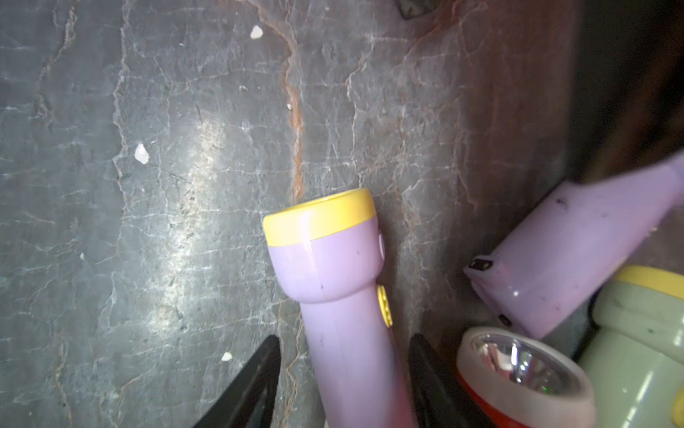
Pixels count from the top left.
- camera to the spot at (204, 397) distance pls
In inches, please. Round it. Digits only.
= 5
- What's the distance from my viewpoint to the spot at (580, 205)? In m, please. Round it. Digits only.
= 0.10
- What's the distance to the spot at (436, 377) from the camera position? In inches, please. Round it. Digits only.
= 3
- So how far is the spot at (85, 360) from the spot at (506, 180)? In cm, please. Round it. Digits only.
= 23
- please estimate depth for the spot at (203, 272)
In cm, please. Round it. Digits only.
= 12
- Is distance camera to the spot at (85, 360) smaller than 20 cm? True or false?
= True
